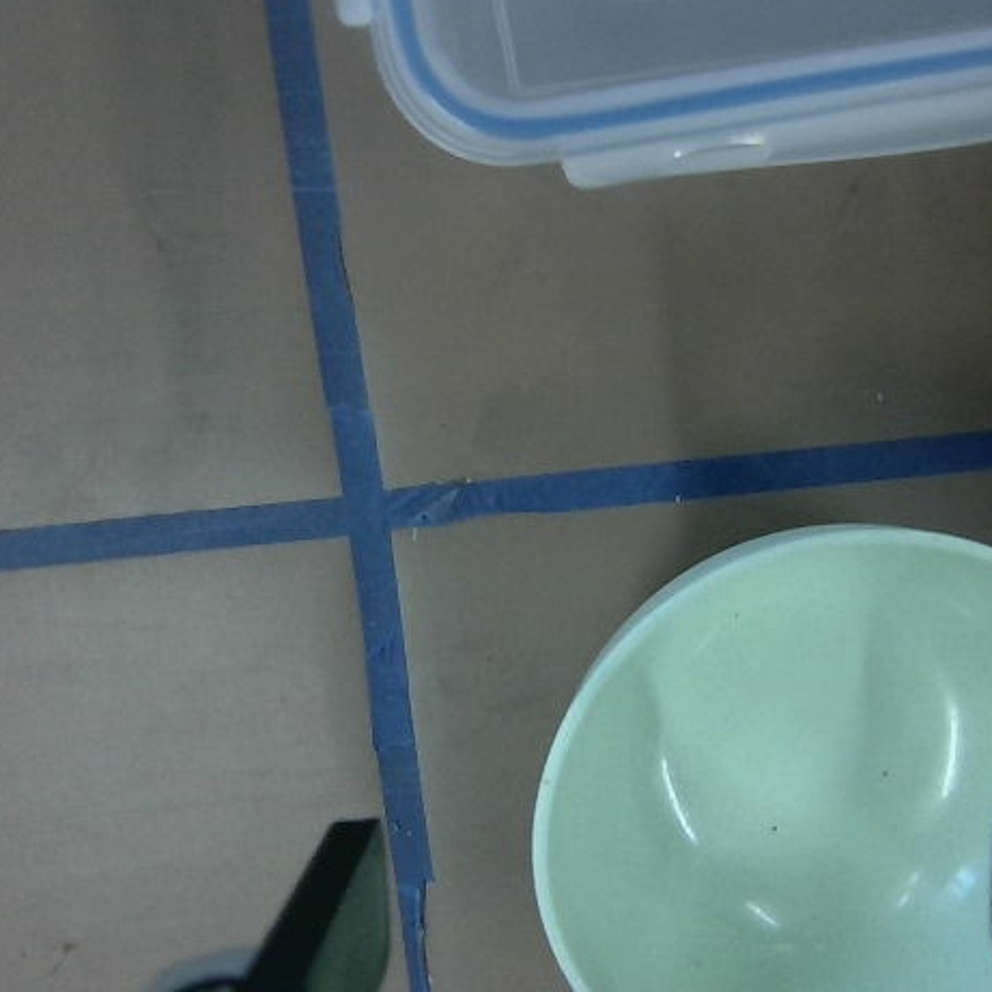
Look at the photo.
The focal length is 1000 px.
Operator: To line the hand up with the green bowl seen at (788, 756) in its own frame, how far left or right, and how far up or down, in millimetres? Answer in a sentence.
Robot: Move the gripper 34mm right and 26mm down.
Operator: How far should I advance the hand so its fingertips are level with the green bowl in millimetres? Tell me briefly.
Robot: Roughly 96mm ahead of the tips.
